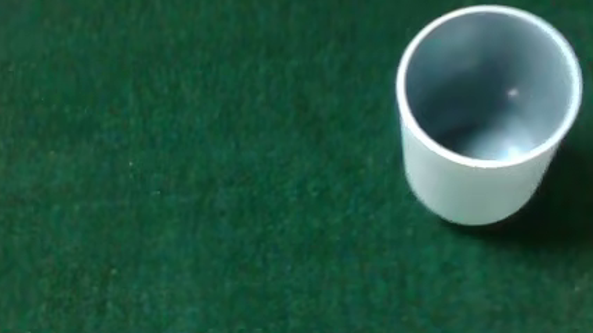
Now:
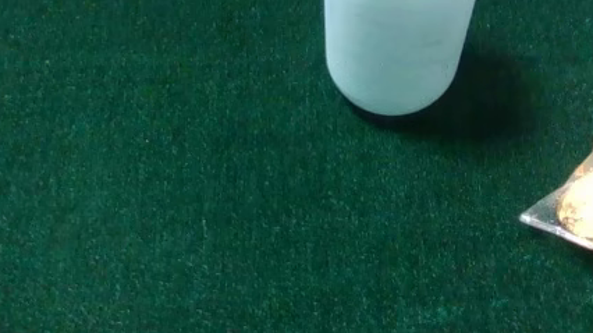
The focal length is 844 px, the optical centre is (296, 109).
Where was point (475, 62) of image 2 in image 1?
[561, 153]
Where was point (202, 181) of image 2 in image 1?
[286, 297]
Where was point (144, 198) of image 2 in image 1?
[231, 315]
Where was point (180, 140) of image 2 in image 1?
[262, 249]
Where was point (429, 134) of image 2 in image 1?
[512, 241]
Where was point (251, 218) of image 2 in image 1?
out of view
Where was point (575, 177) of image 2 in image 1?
out of view
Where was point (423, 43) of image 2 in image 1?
[505, 189]
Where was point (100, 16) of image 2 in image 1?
[178, 108]
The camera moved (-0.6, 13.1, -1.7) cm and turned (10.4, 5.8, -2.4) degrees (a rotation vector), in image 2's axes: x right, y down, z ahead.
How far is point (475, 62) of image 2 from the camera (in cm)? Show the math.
Same point in image 1: (561, 153)
Lens distortion: small
Without the rotation = (561, 153) rotated by (-10.4, -5.8, 2.4) degrees = (470, 316)
Shift in y = 316 − 62 = 254 px
Pixels from centre = 316 − 109 = 207 px
Depth = (focal length × move down − pixels from centre × move ahead) / shift = (844 × 13.1 − 207 × (-1.7)) / 254 = (11056.4 − (-351.9)) / 254 = 11408.3 / 254 = 44.9 cm
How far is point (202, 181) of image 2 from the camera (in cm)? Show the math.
Same point in image 1: (286, 297)
Lens distortion: small
Without the rotation = (286, 297) rotated by (-10.4, -5.8, 2.4) degrees = (185, 466)
Shift in y = 466 − 181 = 285 px
Pixels from centre = 466 − 109 = 357 px
Depth = (focal length × move down − pixels from centre × move ahead) / shift = (844 × 13.1 − 357 × (-1.7)) / 285 = (11056.4 − (-606.9)) / 285 = 11663.3 / 285 = 40.9 cm
